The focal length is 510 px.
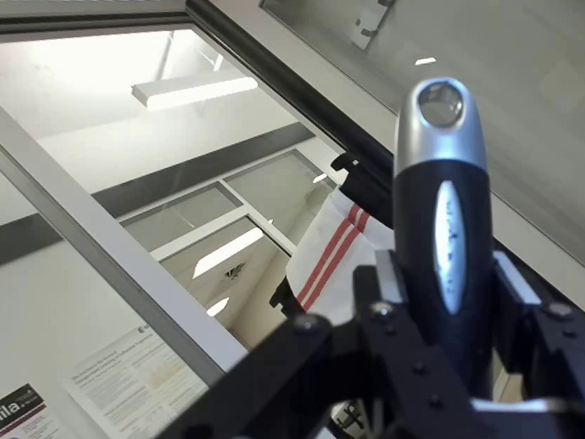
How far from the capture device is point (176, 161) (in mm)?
2803

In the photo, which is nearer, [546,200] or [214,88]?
[546,200]

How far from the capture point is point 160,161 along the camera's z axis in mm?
2712

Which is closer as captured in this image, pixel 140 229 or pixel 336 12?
pixel 336 12

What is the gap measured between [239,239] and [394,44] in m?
1.96

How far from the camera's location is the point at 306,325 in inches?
4.60

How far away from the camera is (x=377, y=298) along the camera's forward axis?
0.441ft

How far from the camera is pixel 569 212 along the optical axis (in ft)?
5.04

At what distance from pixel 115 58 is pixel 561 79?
1.69 meters

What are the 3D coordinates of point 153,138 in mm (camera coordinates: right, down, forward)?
(-682, -399, 2626)

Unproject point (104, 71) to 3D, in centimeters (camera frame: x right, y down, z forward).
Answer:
(-75.3, -60.0, 217.5)

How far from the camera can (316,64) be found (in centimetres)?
168.4

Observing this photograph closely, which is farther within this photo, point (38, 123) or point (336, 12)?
point (38, 123)

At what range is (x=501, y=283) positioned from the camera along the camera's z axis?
0.467ft

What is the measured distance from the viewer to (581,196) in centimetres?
150.5

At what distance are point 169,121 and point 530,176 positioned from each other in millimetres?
1788

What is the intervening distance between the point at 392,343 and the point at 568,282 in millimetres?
1712

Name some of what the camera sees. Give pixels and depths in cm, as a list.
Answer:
- spoon (444, 212): 14.0 cm
